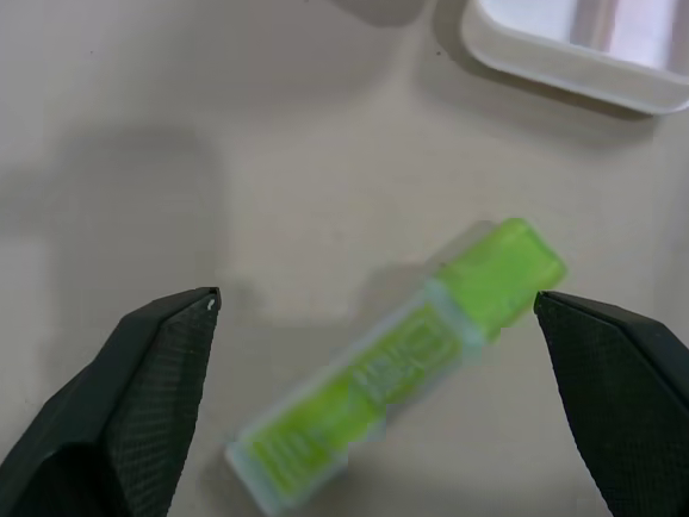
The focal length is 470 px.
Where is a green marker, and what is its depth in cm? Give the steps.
Position in the image: (283, 455)
Endpoints: (247, 486), (545, 244)
Span in the image = sqrt((545 - 247)^2 + (486 - 244)^2) = 384 px
Real span: about 11.3 cm
Distance = focal length * real span / span in the image = 470 * 11.3 / 384 = 13.8 cm
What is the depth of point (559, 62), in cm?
16.0
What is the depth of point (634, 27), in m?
0.183
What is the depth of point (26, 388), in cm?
14.5
